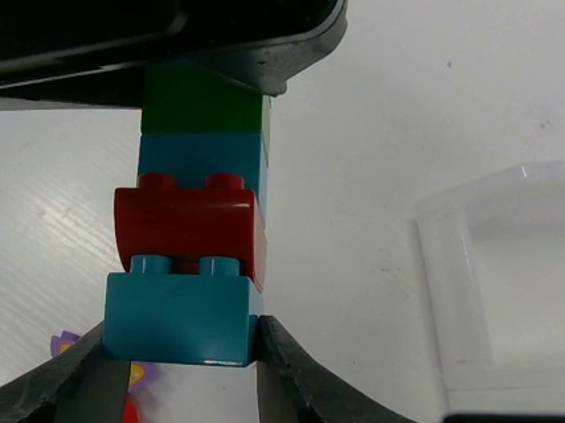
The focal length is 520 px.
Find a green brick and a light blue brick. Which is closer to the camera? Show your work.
Green brick: pixel (189, 99), depth ≈ 13.1 cm
Light blue brick: pixel (189, 319), depth ≈ 11.0 cm
Depths: 11.0 < 13.1
Answer: light blue brick
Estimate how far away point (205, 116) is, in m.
0.130
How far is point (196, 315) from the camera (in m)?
0.110
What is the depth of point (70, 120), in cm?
36.2
